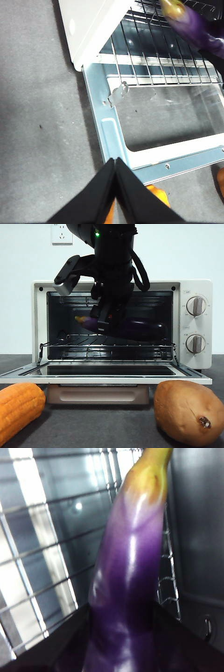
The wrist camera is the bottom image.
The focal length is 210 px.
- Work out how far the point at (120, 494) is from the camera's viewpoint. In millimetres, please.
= 99
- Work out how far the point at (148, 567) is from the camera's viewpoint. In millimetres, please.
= 98
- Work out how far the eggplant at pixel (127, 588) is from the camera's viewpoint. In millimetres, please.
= 97
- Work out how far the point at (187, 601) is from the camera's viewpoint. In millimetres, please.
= 282
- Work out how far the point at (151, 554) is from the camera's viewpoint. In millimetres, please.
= 98
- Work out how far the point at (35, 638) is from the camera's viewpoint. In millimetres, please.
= 207
